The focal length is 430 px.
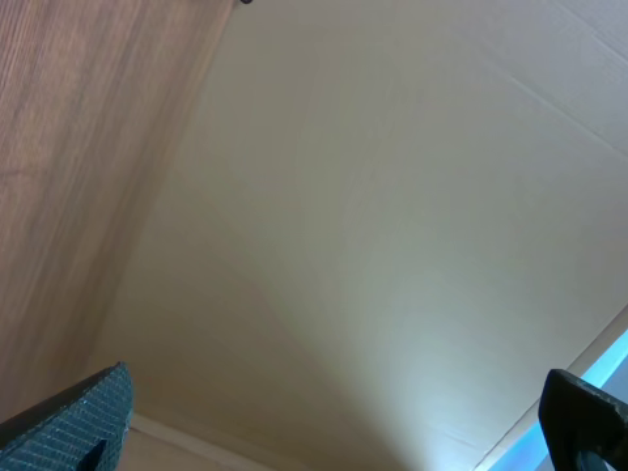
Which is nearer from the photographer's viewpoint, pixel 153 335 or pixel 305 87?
pixel 305 87

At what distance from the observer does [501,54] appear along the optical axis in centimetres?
52.7

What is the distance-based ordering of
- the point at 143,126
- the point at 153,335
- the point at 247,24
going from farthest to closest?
the point at 153,335 → the point at 247,24 → the point at 143,126

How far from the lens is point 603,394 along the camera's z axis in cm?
7.5

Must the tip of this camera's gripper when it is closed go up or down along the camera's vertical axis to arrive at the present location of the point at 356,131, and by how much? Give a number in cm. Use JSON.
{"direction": "up", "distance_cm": 17.5}

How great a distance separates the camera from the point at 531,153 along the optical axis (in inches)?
22.56

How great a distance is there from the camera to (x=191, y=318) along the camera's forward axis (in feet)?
2.248

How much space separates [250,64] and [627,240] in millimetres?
606

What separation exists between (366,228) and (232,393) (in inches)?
14.81

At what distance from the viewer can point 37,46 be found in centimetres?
23.9

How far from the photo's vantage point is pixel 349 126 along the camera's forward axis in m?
0.568

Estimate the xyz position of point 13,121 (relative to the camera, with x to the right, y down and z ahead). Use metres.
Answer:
(-0.172, -0.066, 0.251)

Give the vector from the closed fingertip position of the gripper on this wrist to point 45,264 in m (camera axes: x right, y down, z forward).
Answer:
(-0.239, -0.009, 0.286)

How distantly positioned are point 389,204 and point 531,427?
1.698 ft

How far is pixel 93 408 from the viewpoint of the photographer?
0.083 metres

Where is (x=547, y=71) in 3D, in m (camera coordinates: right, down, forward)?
(0.304, -0.214, 0.532)

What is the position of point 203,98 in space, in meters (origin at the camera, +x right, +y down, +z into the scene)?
(-0.144, -0.179, 0.561)

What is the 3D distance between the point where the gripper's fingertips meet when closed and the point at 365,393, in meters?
0.688

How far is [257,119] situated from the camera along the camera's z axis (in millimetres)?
569

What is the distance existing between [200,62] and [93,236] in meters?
0.236

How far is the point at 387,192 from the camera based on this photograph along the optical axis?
0.600m

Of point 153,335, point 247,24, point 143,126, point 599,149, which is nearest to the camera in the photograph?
point 143,126

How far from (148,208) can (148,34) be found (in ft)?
0.987

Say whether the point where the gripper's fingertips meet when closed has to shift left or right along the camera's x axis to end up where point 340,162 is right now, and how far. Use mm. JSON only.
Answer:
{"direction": "right", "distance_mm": 33}

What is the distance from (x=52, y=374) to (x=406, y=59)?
0.604 m

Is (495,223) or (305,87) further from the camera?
(495,223)

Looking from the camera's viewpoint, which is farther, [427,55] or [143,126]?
[427,55]
